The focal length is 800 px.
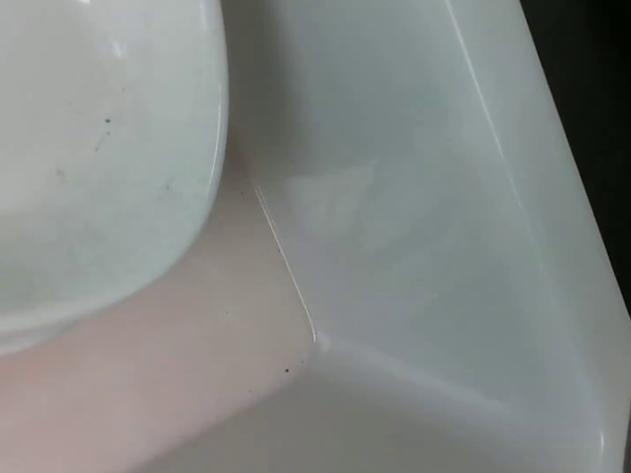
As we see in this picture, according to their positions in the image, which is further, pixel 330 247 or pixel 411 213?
pixel 330 247

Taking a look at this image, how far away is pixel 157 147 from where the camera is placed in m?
0.216

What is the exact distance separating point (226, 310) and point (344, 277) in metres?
0.054

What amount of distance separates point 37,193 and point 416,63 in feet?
0.352

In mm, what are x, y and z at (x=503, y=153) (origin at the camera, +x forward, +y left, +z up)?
(182, -43, 19)

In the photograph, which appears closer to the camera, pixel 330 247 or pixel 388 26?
pixel 388 26

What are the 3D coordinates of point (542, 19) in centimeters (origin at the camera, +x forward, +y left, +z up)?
(35.4, -10.3, 9.8)

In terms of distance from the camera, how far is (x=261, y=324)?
0.312m

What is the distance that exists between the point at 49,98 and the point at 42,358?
0.100m

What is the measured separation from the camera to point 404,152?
213 mm

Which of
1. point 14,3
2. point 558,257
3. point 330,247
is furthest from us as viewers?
point 330,247

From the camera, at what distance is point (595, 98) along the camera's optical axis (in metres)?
0.363

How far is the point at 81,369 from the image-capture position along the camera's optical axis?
0.290 m

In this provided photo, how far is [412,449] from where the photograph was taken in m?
0.251

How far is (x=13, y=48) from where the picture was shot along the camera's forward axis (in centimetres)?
22.4

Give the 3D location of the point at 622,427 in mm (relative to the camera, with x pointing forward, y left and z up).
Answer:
(192, -76, -47)

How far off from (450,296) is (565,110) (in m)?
0.167

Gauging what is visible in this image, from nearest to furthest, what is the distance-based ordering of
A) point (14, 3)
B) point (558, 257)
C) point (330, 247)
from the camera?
point (558, 257) → point (14, 3) → point (330, 247)

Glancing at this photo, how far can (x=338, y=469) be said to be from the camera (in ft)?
0.843

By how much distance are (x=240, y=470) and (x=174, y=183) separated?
11.4 cm

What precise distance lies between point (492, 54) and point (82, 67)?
11.5 cm

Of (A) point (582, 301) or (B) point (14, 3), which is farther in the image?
(B) point (14, 3)

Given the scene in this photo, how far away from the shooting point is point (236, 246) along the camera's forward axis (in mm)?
309
